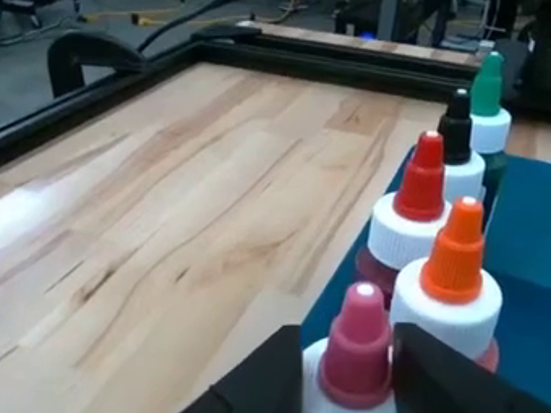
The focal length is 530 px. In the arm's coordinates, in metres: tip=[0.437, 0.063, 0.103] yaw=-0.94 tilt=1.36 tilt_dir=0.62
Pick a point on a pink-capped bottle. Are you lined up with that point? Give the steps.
Pink-capped bottle: at (352, 387)
Where the gripper would land if lowered straight down: (351, 350)
Error right in the picture ≈ 0.000 m
Error up in the picture ≈ -0.012 m
Picture right, in the arm's axes = (cos(yaw), sin(yaw)) = (cos(-0.94), sin(-0.94)) = (0.590, -0.808)
Picture up, in the arm's axes = (-sin(yaw), cos(yaw)) = (0.808, 0.590)
Move = error right * picture right + error up * picture up = 0.000 * (0.590, -0.808) + (-0.012) * (0.808, 0.590) = (-0.010, -0.007) m
Target = tip + move = (0.437, 0.063) + (-0.010, -0.007) = (0.427, 0.056) m
Distance to move = sqrt((-0.010)^2 + (-0.007)^2) = 0.012 m
Lined up (within 0.02 m)? 0.012 < 0.02, so yes
